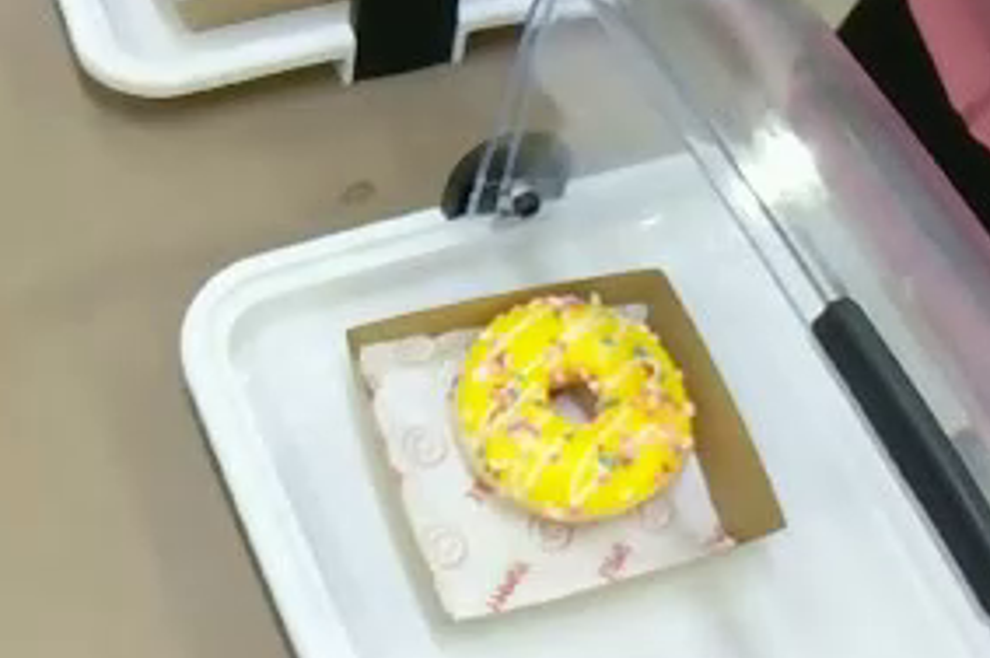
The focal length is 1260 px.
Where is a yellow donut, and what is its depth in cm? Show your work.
Position in the image: (561, 344)
Edges: (456, 409), (690, 409)
Span in pixels = 690 − 456 = 234 px
Real span ≈ 9.3 cm
Distance from the camera = focal length × real span / span in pixels = 1260 × 9.3 / 234 = 50.1 cm
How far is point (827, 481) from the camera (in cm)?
52.9
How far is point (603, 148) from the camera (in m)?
0.556
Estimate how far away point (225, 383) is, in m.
0.484
